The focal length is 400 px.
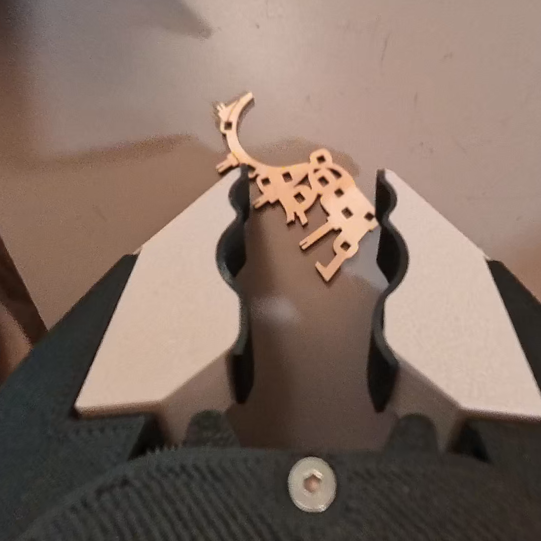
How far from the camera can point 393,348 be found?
0.07m

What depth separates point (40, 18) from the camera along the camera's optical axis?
18.9cm

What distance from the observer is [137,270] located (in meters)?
0.09

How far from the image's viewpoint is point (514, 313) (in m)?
0.08

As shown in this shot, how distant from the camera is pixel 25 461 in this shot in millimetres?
65

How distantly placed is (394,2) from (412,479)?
196 millimetres

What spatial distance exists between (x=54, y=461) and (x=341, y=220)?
0.12 meters

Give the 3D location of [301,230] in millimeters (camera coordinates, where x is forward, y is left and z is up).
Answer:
(159, -13, 17)

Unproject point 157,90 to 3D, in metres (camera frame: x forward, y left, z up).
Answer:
(0.176, 0.050, 0.082)

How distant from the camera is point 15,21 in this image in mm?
190

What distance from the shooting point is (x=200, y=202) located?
112mm

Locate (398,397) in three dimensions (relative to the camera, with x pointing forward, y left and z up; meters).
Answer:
(0.076, -0.024, -0.022)

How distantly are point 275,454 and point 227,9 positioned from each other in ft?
0.63

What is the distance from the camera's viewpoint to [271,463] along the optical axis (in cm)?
5.7

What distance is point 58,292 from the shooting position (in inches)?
6.60
